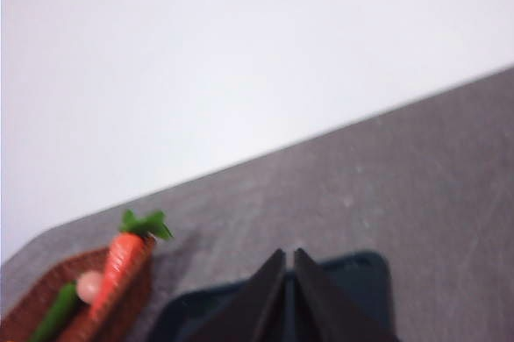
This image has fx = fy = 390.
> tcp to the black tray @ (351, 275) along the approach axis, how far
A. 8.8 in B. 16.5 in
A. 8.8 in
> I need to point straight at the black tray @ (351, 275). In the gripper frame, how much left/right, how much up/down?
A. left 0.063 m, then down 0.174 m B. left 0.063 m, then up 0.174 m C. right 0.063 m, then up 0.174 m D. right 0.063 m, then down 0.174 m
D. right 0.063 m, then down 0.174 m
